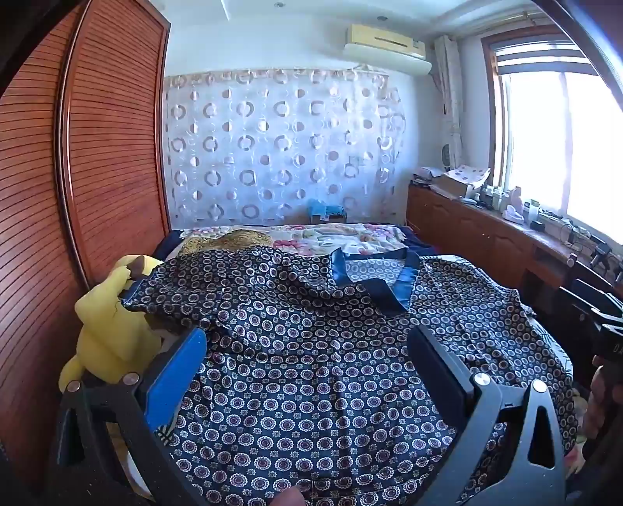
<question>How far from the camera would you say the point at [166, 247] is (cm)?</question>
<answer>The depth is 102.9 cm.</answer>
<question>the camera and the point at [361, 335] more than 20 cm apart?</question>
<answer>yes</answer>
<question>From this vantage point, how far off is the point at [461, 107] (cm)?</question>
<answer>Looks like 149.1 cm.</answer>
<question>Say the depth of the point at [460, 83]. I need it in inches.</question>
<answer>Around 54.1 in.</answer>
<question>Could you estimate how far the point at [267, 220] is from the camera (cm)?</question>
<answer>It's roughly 211.0 cm from the lens.</answer>
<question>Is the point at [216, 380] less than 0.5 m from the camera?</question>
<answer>yes</answer>
